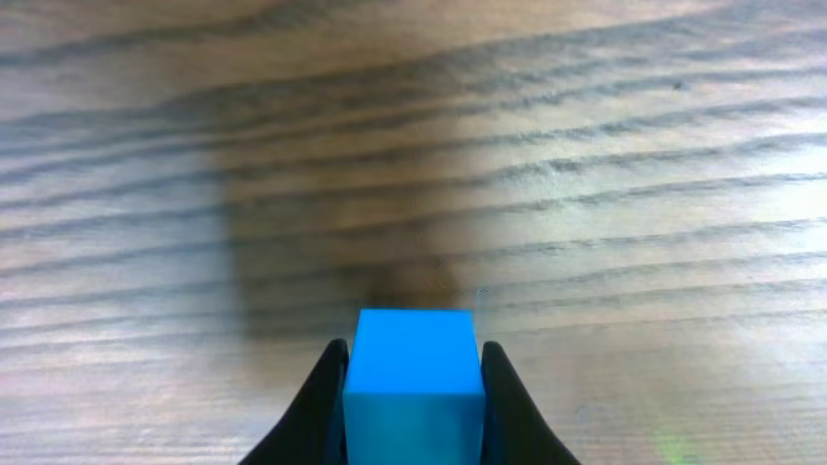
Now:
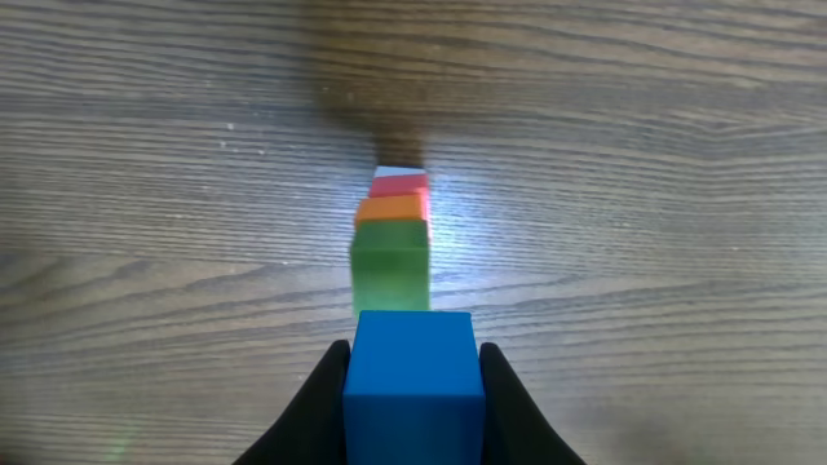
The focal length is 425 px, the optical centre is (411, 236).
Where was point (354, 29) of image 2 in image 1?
out of view
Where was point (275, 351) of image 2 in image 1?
out of view
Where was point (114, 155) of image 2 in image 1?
out of view
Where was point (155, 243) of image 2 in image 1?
out of view
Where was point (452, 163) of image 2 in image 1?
out of view
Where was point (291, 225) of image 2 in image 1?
out of view
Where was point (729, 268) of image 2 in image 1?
out of view
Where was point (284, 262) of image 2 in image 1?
out of view
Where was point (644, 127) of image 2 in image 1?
out of view
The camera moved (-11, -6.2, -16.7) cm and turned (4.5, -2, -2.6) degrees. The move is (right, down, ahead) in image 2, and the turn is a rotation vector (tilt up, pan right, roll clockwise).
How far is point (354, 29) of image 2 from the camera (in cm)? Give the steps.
Same point in image 1: out of view, so can't triangulate
Depth by eye: about 20.5 cm
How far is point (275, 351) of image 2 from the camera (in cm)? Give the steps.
Same point in image 1: out of view, so can't triangulate
Depth by eye: about 27.1 cm
